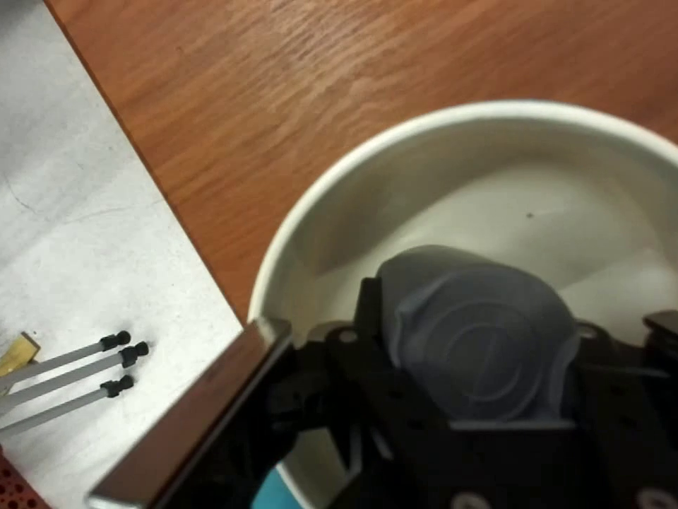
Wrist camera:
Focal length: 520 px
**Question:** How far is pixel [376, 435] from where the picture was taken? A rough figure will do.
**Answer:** 9 cm

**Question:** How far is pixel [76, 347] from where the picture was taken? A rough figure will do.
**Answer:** 110 cm

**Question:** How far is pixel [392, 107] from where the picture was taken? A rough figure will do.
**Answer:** 18 cm

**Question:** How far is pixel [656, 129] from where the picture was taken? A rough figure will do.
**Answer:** 17 cm

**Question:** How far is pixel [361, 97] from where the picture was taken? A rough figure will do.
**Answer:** 18 cm

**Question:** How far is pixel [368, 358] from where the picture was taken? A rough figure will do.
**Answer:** 11 cm

